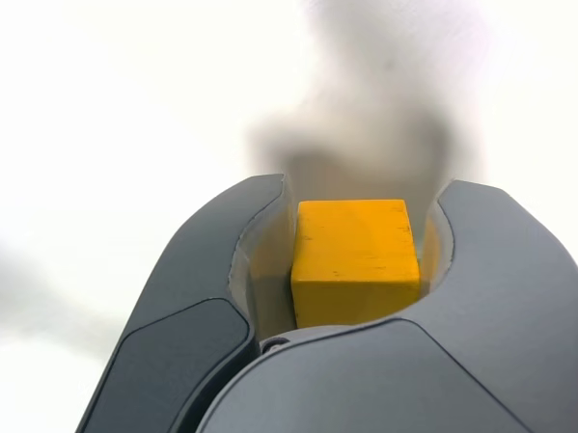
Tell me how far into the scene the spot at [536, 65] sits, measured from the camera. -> 0.139m
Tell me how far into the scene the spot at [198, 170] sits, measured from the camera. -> 0.182m
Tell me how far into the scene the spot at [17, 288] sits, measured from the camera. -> 0.250m
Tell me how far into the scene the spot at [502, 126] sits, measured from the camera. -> 0.154m
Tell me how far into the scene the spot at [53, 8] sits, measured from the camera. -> 0.148m
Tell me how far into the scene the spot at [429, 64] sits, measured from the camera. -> 0.143m
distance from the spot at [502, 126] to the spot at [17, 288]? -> 0.298m
